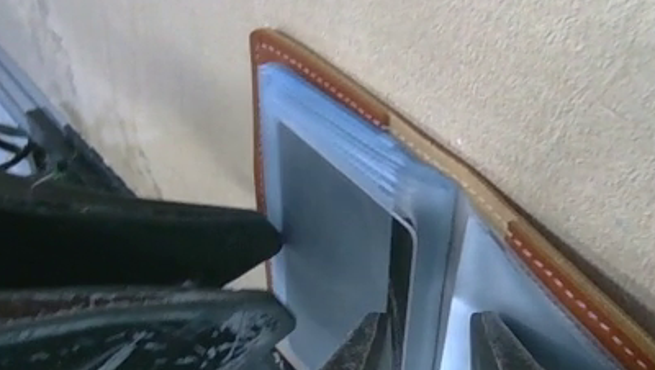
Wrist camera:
* **estimated depth of pixel (143, 231) (cm):** 19
* **pixel (402, 354) distance from lens (cm):** 17
* **camera depth of pixel (36, 212) (cm):** 19
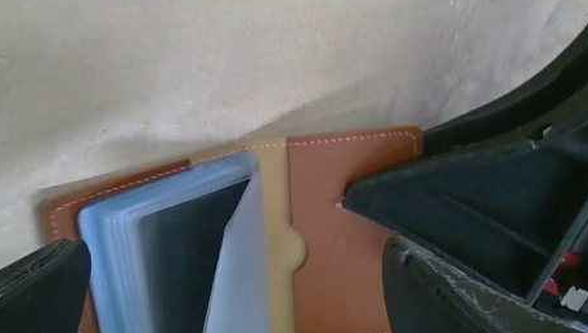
* **estimated depth of pixel (167, 289) (cm):** 21
* **pixel (8, 295) distance from lens (cm):** 10
* **camera depth of pixel (286, 67) (cm):** 23
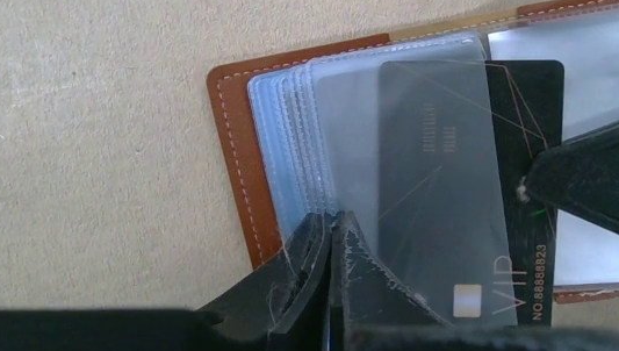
* **estimated depth of pixel (509, 69) (cm):** 14
* **pixel (41, 213) distance from lens (cm):** 16
* **camera depth of pixel (409, 22) (cm):** 16
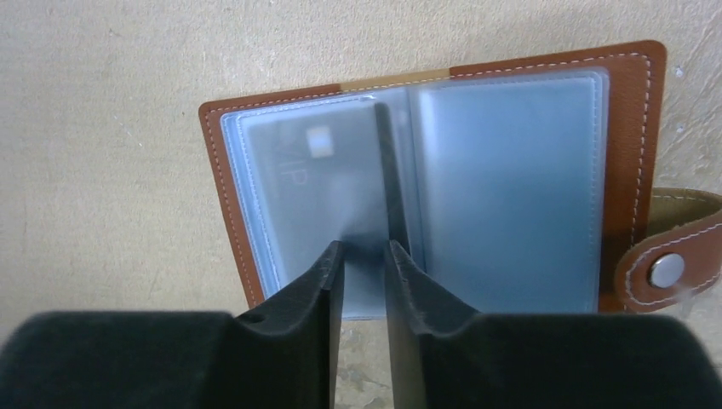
* **estimated depth of pixel (642, 120) (cm):** 13
* **pixel (386, 145) distance from lens (cm):** 14
* **camera depth of pixel (537, 102) (cm):** 13
